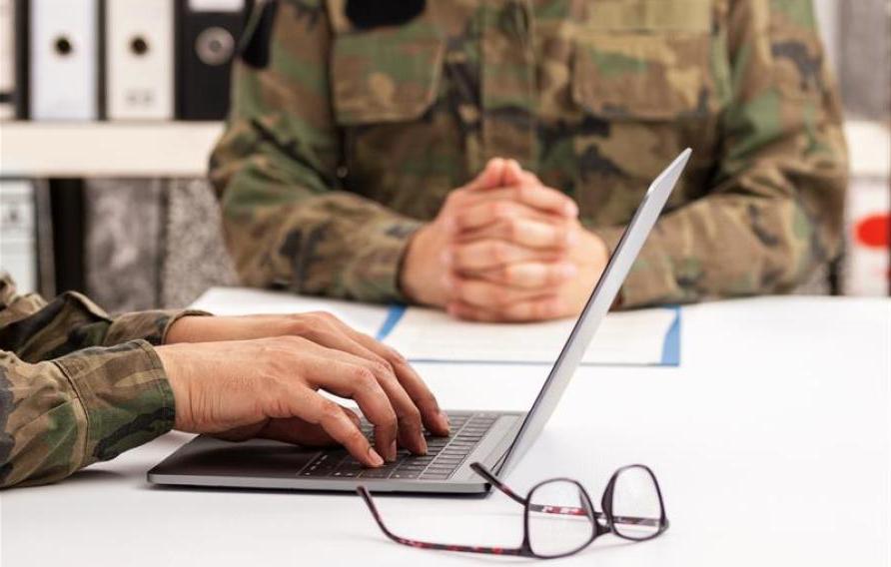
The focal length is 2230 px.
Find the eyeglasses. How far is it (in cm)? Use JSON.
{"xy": [566, 513], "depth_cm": 117.1}
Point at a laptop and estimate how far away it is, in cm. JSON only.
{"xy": [444, 452], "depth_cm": 130.8}
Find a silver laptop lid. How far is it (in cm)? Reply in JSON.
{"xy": [594, 309], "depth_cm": 124.9}
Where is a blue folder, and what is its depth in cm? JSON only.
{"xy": [664, 361], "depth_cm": 162.0}
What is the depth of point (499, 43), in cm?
212.7
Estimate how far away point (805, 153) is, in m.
2.08
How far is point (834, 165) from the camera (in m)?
2.07
